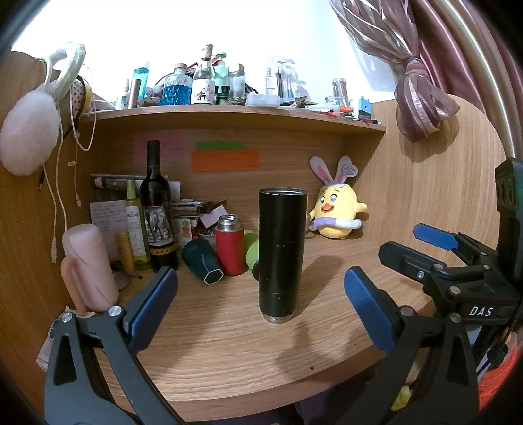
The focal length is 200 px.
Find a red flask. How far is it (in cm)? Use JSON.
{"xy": [230, 245], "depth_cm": 40.9}
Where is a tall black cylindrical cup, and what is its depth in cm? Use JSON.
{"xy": [281, 255], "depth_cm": 25.4}
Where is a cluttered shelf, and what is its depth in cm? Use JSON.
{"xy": [229, 111], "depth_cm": 35.0}
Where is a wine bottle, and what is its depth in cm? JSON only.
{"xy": [157, 212], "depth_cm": 37.5}
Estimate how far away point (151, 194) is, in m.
0.369
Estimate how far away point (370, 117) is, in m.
0.516
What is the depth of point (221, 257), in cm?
41.9
